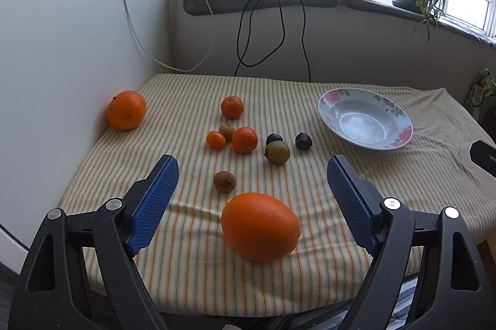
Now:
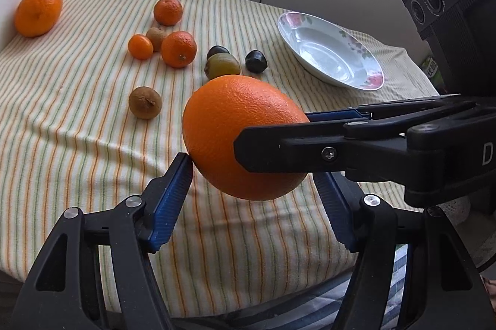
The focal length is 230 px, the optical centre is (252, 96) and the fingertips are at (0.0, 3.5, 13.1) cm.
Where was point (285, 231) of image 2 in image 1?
[319, 259]
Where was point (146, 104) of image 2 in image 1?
[225, 183]
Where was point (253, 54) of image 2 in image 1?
[300, 136]
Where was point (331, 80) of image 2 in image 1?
[364, 147]
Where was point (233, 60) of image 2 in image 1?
[284, 145]
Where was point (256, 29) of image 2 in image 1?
[303, 110]
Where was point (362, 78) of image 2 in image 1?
[393, 136]
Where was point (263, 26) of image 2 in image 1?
[309, 106]
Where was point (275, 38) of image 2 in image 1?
[319, 116]
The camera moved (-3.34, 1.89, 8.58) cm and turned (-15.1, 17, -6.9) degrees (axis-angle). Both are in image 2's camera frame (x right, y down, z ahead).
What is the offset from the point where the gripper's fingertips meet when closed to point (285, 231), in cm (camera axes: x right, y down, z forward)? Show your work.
Same point in image 1: (319, 259)
Lens distortion: too large to triangulate
Depth by eye ≈ 13.8 cm
Right of the camera ≈ 2.3 cm
Down from the camera ≈ 9.3 cm
Offset = (right, down, depth) - fingertips = (2.3, 9.3, 13.8) - (0.0, 3.5, 13.1) = (2.3, 5.8, 0.7) cm
Between the fingers? no
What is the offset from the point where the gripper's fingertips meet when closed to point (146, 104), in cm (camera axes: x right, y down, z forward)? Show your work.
Same point in image 1: (225, 183)
Lens distortion: too large to triangulate
Depth by eye ≈ 15.8 cm
Right of the camera ≈ -7.9 cm
Down from the camera ≈ 0.6 cm
Offset = (right, down, depth) - fingertips = (-7.9, 0.6, 15.8) - (0.0, 3.5, 13.1) = (-7.9, -2.9, 2.7) cm
Between the fingers? no
